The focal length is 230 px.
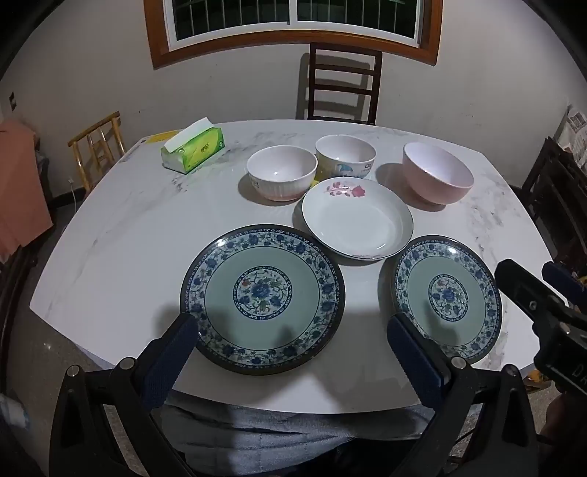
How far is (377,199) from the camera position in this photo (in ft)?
1.189

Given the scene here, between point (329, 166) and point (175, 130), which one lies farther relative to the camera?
point (175, 130)

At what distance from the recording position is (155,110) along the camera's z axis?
97.7cm

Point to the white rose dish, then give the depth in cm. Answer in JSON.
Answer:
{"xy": [358, 220], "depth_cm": 34.6}

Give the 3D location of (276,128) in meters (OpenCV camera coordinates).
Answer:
(-0.045, -0.345, 0.576)

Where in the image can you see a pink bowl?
(437,177)

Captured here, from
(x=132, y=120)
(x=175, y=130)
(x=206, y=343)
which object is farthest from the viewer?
(x=132, y=120)

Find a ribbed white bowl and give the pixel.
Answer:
(281, 177)

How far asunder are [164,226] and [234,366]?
27.6 cm

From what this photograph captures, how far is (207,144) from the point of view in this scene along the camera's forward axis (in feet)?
1.498

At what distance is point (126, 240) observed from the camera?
1.106 feet

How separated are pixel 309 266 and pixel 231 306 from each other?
11.1 cm

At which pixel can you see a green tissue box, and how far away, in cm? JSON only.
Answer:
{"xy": [193, 149], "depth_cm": 43.1}

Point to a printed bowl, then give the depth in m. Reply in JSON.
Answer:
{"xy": [346, 156], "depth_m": 0.432}

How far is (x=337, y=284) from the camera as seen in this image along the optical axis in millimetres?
261

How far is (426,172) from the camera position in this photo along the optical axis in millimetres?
303

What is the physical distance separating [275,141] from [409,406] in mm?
585

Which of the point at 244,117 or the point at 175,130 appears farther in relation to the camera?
the point at 244,117

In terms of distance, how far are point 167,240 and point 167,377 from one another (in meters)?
0.316

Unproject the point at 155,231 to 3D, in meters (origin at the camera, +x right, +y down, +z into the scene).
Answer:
(-0.242, -0.032, 0.347)

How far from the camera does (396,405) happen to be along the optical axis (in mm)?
187

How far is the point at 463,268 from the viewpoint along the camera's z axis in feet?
0.912
